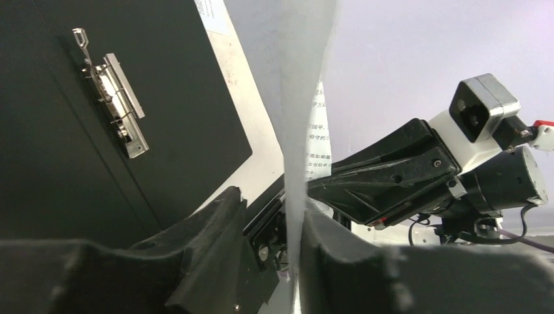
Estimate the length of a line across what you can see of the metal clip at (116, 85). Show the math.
Actual size ≈ 3.1 cm
Edge pixels: (100, 95), (127, 80)
Size in the image = √((127 − 100)² + (95 − 80)²) = 31 px
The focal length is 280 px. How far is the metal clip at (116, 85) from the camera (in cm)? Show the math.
Distance from the camera = focal length × actual size / size in the image = 280 × 3.1 / 31 = 28.0 cm
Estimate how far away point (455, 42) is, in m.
0.600
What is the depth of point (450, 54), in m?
0.611
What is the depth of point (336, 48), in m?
0.703
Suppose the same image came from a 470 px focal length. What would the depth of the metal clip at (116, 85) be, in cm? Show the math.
Distance from the camera = focal length × actual size / size in the image = 470 × 3.1 / 31 = 47.0 cm
